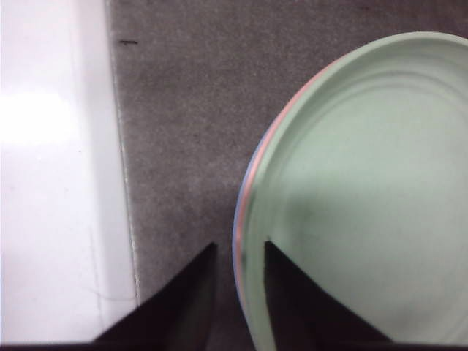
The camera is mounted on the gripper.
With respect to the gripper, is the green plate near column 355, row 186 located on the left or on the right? Right.
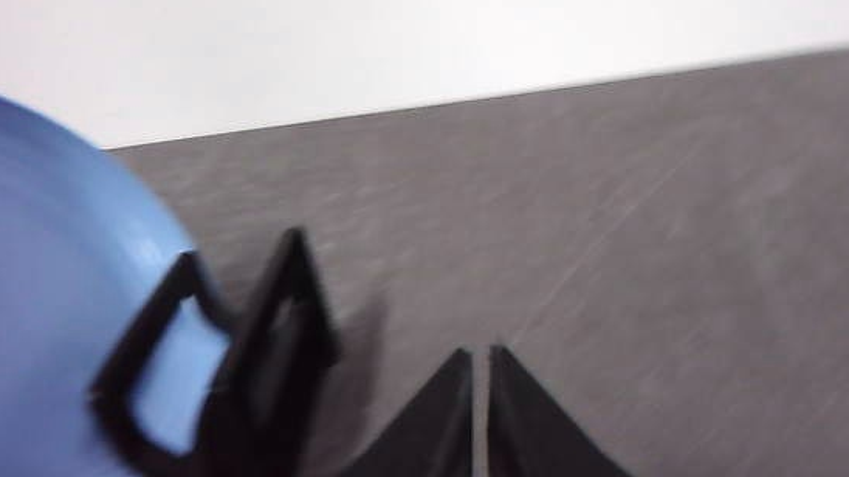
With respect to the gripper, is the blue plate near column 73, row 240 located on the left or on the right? Left.
